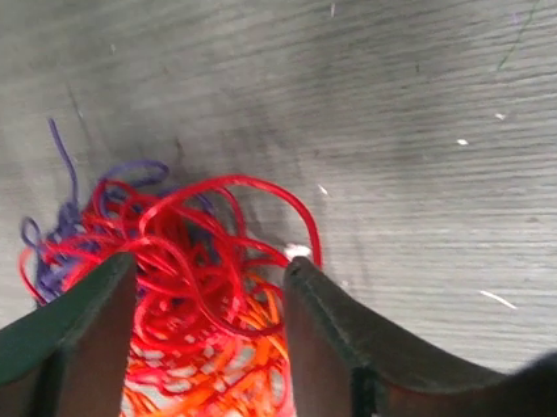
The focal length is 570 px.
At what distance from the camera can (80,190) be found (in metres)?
0.23

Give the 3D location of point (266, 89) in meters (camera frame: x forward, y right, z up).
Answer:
(0.179, -0.004, 0.037)

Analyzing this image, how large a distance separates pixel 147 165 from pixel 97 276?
3.76 inches

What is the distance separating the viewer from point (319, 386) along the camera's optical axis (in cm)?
10.1

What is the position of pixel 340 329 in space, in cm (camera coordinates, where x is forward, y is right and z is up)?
(9.5, 1.0, -2.0)

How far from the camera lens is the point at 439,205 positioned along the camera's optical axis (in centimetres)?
17.4

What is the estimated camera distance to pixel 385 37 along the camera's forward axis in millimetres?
158

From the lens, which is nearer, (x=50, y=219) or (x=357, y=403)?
(x=357, y=403)

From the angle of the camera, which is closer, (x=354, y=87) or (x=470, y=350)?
(x=354, y=87)

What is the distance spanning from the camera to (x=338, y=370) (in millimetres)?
86

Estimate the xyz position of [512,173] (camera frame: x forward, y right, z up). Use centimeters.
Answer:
(16.1, 6.3, 1.0)

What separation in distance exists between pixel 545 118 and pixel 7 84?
0.19 meters

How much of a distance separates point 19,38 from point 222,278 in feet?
0.40

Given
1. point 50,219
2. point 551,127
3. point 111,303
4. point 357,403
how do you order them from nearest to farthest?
point 357,403
point 111,303
point 551,127
point 50,219

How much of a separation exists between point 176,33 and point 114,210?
62mm

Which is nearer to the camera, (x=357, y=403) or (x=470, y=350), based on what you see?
(x=357, y=403)

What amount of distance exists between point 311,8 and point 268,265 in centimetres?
8.8

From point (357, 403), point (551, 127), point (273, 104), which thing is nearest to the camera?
point (357, 403)

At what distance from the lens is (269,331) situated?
187 millimetres

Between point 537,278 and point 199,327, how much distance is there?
0.10 meters

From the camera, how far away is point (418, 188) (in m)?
0.17

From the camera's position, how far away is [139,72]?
0.636 feet

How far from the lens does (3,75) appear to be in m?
0.22
